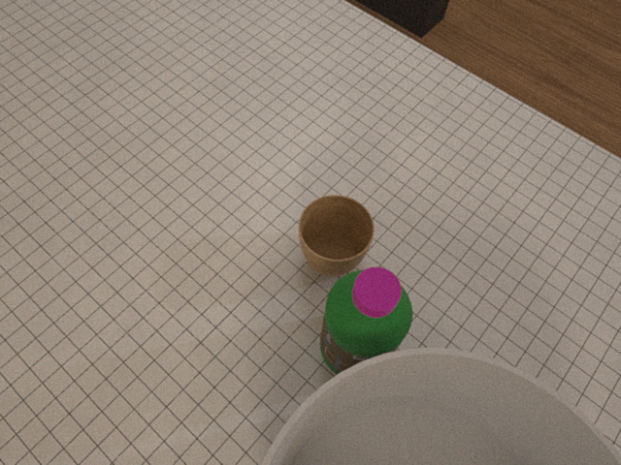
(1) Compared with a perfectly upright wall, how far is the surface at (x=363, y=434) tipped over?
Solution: 90°
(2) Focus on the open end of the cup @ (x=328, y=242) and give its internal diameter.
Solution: 6 centimetres
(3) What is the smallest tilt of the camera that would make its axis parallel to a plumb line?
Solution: 28°
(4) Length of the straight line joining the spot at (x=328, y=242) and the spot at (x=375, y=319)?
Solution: 16 centimetres
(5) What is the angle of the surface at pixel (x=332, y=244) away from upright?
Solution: 90°
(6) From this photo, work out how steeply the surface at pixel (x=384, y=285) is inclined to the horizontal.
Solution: 0°
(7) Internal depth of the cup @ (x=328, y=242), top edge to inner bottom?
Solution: 5 centimetres
